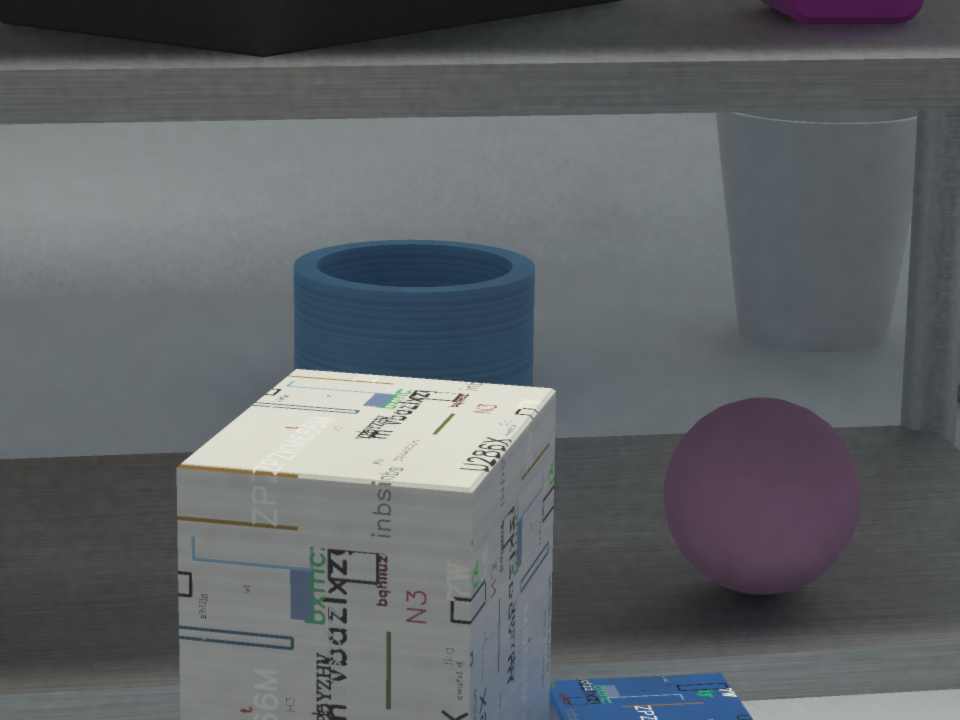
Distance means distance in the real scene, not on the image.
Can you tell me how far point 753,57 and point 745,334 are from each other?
43.9cm

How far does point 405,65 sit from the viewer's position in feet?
2.214

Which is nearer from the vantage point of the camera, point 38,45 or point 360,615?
point 360,615

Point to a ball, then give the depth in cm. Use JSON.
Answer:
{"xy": [762, 496], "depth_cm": 74.9}

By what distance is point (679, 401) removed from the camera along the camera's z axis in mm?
1033

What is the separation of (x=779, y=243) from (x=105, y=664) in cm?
45.7

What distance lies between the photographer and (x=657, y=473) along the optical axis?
0.895m

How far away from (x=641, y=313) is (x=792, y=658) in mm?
448

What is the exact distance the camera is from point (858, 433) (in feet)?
3.100

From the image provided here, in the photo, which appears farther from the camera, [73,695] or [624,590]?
[624,590]

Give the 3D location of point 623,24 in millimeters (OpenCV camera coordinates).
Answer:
(40, -94, 756)

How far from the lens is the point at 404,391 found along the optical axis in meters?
0.601

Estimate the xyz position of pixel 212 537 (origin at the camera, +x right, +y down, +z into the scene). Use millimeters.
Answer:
(-54, 36, 547)

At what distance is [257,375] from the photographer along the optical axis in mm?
1062

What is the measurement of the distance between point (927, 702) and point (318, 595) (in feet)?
0.823

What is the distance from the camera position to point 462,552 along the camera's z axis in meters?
0.535

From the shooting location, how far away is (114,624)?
749 mm

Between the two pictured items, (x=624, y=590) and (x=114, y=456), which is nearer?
(x=624, y=590)
